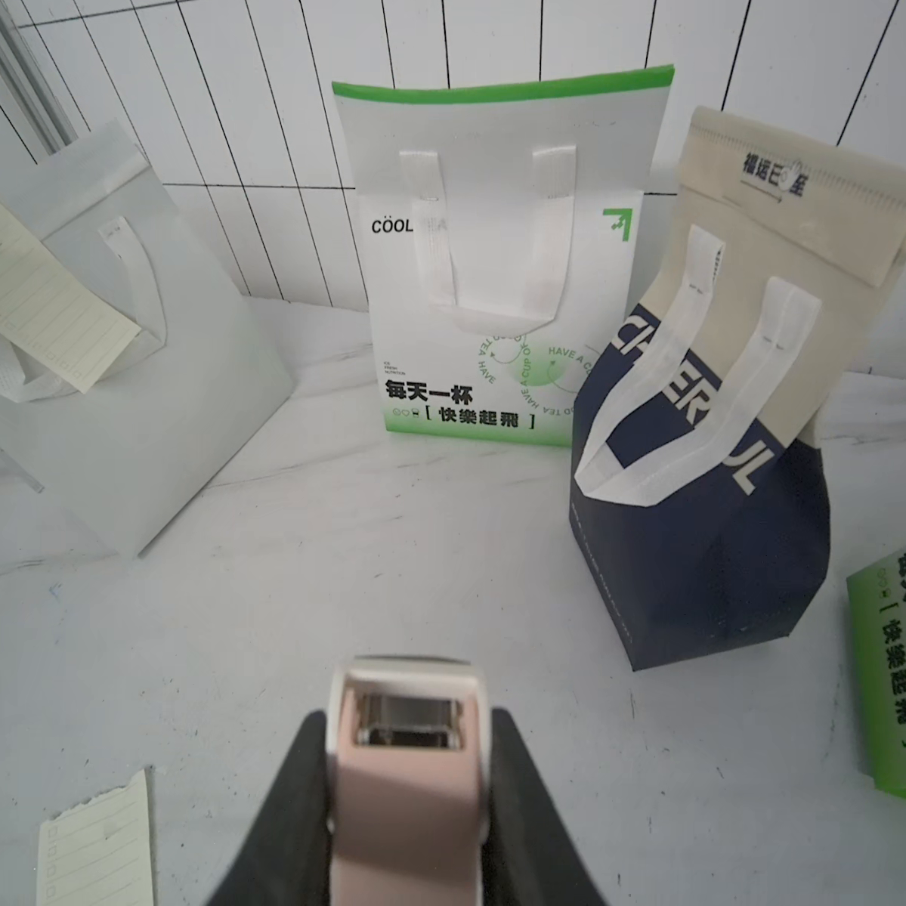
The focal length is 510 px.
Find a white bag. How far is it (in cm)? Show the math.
Position in the image: (501, 177)
Endpoints: (503, 85), (522, 441)
Span in the image = √((522 - 503)² + (441 - 85)²) = 357 px
Physical span ≈ 24.9 cm
Depth = focal length · physical span / span in the image = 510 · 24.9 / 357 = 35.6 cm
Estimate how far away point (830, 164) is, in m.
0.168
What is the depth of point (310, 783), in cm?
7.4
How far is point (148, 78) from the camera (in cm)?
54.8
